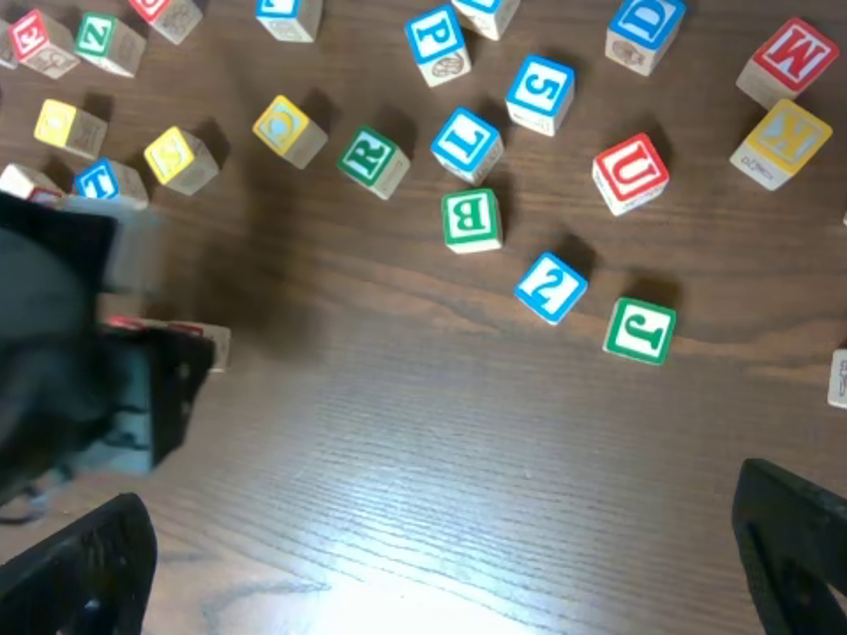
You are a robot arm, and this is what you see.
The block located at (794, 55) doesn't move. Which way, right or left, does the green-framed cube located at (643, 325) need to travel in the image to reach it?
right

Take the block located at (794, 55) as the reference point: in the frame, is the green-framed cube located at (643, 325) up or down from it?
down

